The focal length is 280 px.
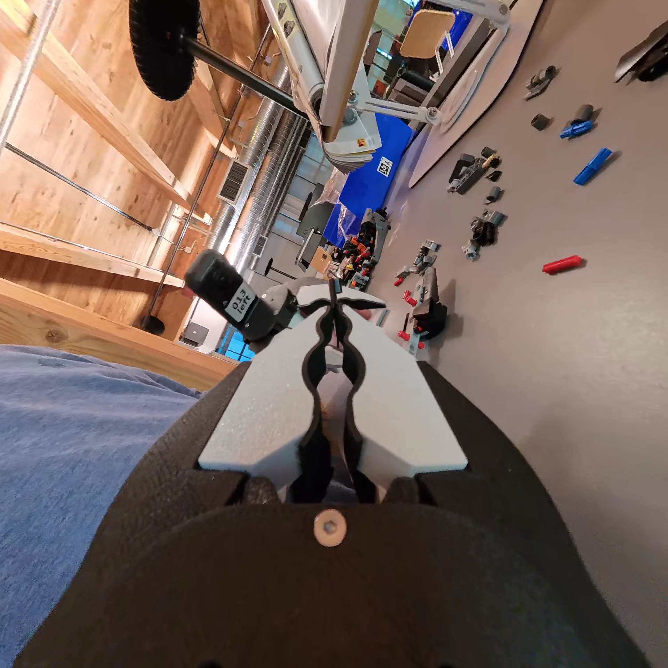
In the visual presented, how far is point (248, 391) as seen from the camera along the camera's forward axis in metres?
0.082

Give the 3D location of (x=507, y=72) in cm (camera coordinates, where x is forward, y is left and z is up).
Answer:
(27.7, -17.2, 25.8)

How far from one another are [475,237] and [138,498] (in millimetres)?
226

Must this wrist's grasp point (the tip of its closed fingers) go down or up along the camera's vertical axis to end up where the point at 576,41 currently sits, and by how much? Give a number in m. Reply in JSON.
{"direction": "up", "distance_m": 0.188}

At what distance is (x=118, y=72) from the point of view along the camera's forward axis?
8.728 feet

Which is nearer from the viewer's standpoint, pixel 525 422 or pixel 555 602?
pixel 555 602

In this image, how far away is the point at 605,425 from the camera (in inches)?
3.62

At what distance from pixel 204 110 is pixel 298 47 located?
4.802 m

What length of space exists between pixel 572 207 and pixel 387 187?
24.22 inches

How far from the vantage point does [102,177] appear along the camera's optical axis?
2.968 m

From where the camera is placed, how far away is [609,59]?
0.517 feet

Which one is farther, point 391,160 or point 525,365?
point 391,160

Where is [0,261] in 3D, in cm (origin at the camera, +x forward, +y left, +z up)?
(233.8, 278.2, 60.5)

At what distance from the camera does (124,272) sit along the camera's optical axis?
3.293 metres

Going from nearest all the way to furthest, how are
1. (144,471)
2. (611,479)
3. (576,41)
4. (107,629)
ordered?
1. (107,629)
2. (144,471)
3. (611,479)
4. (576,41)

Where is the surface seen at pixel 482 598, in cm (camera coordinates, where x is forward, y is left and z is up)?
(4.2, -2.2, -3.9)

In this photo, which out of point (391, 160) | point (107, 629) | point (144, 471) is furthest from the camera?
point (391, 160)

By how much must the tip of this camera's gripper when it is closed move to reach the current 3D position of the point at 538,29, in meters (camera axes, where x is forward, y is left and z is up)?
(0.106, -0.188, 0.266)

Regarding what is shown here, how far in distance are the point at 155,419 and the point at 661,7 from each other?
40.7 cm

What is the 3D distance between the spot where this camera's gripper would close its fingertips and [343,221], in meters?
0.754

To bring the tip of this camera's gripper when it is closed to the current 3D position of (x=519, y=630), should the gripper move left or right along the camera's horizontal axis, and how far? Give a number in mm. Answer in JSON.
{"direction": "right", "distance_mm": 25}

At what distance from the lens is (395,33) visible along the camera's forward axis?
4176 mm

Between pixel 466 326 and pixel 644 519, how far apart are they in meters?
0.120

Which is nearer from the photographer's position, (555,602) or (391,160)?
(555,602)

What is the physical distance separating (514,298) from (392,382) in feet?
0.357

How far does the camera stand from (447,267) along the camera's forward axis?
0.783 ft

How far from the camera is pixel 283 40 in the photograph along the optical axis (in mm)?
409
